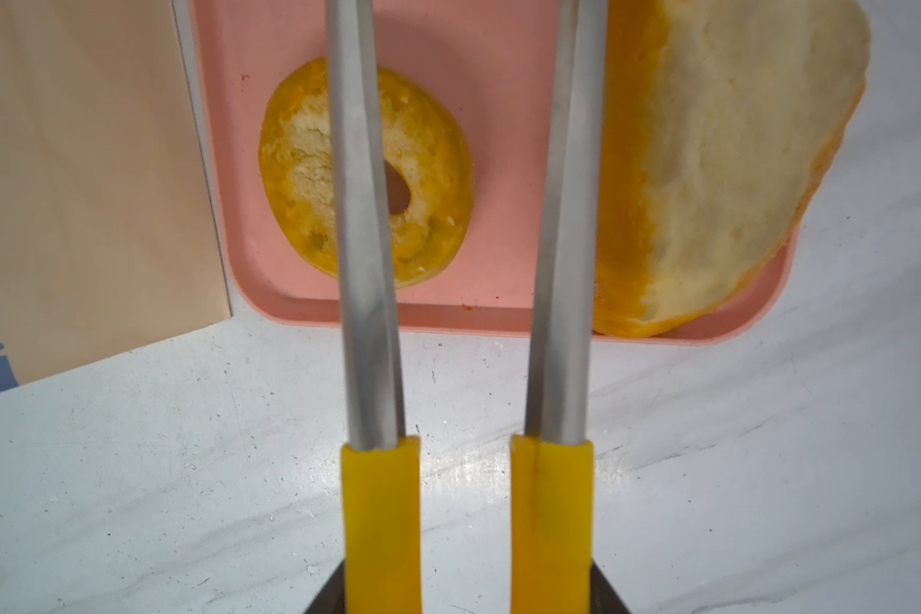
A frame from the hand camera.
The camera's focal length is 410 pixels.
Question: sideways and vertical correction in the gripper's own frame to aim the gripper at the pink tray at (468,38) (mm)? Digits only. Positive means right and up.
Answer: (-1, 121)

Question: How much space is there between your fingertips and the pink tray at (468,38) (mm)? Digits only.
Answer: 196

